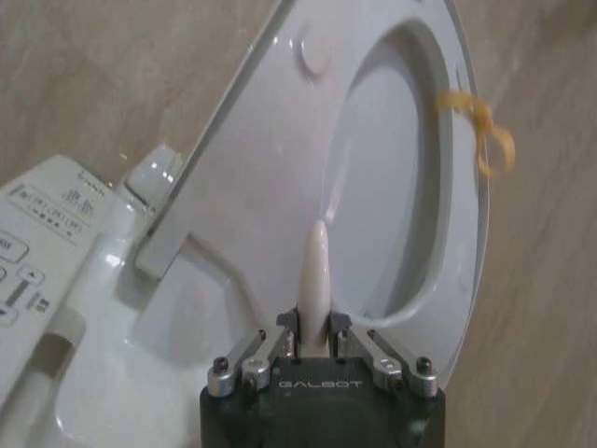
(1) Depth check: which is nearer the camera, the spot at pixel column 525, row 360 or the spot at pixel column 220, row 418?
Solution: The spot at pixel column 220, row 418.
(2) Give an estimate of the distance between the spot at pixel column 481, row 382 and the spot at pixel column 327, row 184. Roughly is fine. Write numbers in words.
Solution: Twenty inches.
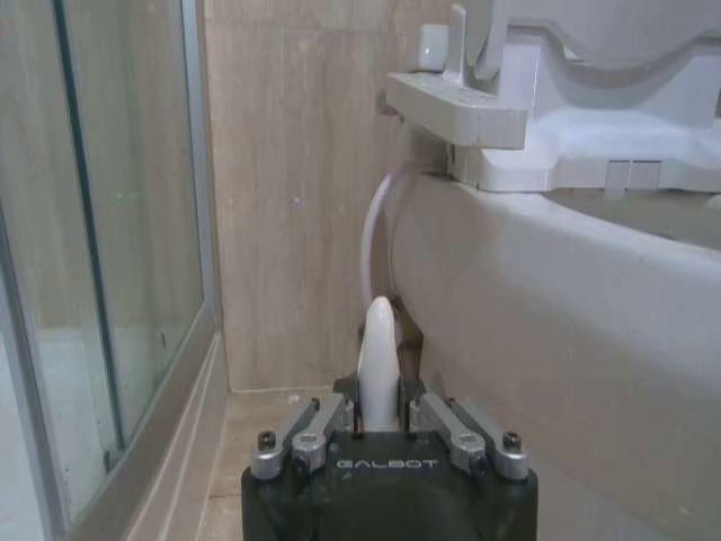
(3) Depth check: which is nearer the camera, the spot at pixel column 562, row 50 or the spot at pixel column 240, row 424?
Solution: The spot at pixel column 562, row 50.
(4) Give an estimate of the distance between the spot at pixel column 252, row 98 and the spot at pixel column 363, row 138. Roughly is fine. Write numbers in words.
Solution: Nine inches.
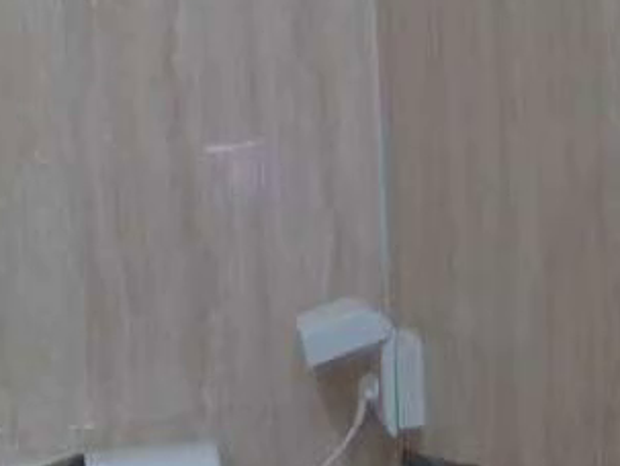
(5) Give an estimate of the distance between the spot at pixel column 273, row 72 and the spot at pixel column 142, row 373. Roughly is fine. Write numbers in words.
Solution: Fourteen inches.
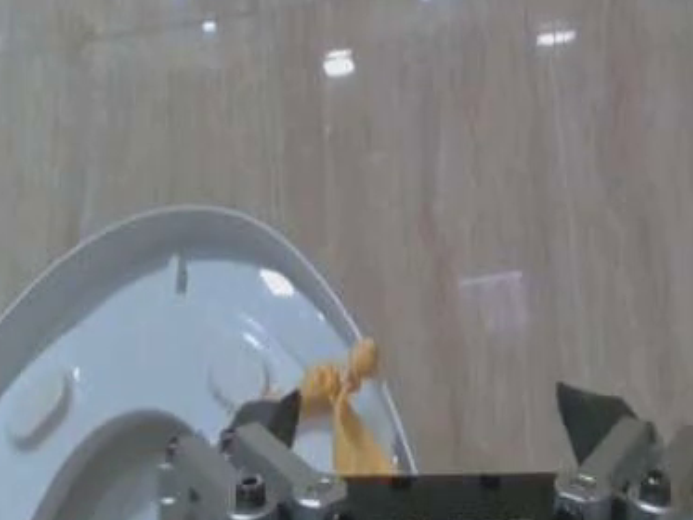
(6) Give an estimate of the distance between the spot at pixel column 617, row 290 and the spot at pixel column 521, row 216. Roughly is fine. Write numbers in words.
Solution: Five inches.
